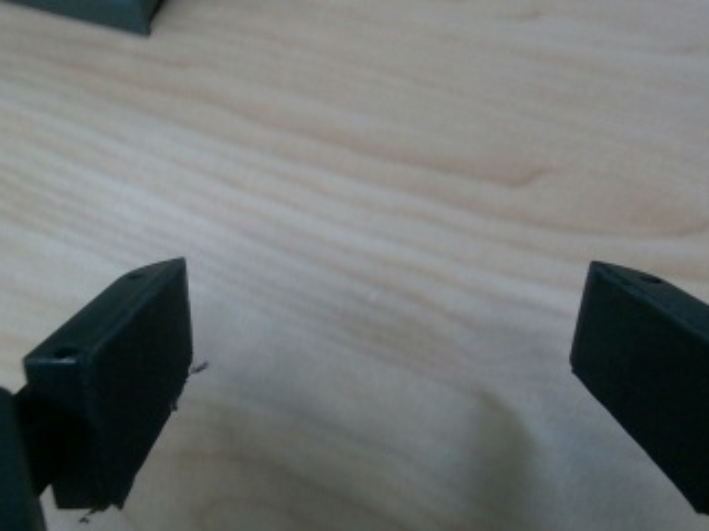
What depth does the camera see the point at (54, 193) at in centimetres? Number only.
13.9
From the camera, how far is the point at (568, 494) in centimetres? Number only.
10.6
Report the depth value at the point at (200, 461). In centimetres, please. Number only.
10.3
